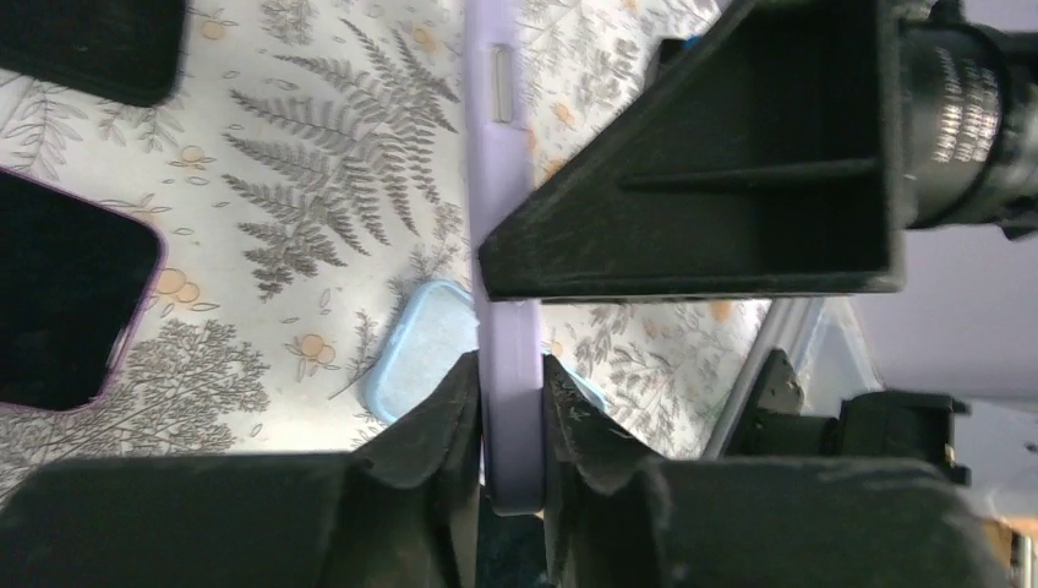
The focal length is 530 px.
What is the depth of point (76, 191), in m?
0.18
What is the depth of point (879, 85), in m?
0.10
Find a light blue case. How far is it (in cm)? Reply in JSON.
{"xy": [433, 333], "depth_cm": 26.9}
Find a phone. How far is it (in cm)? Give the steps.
Position in the image: (81, 256)
Endpoints: (82, 200), (82, 406)
Apparent span = 406 - 200 = 206 px
Real span ≈ 7.0 cm
Distance = focal length * real span / apparent span = 530 * 7.0 / 206 = 18.0 cm
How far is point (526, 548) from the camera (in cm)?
29.1
